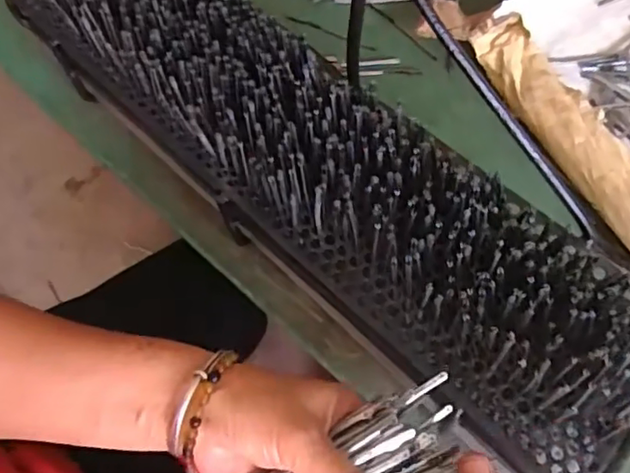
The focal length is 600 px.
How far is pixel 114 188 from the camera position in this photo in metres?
1.229

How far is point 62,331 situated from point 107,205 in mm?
940

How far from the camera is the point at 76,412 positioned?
0.330 metres

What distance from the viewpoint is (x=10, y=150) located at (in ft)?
4.316

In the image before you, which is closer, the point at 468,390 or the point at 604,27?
the point at 468,390

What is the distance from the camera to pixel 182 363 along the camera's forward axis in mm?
328

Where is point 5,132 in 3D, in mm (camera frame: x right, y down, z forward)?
(-680, -233, 1354)

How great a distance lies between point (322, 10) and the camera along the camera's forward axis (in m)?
0.623

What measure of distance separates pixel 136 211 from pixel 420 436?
100.1 cm

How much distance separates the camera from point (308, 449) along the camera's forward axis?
0.968 ft

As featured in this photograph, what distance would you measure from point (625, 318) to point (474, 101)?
0.975ft

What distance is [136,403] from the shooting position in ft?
1.072

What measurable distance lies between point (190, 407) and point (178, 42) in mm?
272

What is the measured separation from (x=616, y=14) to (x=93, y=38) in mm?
511

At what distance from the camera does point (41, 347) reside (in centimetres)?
33.3

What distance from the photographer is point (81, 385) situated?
327mm

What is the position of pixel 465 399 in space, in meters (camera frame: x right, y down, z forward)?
(0.095, 0.101, 0.376)

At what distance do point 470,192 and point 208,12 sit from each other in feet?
0.810

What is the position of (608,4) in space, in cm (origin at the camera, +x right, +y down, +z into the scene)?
(31.1, -24.5, 59.7)
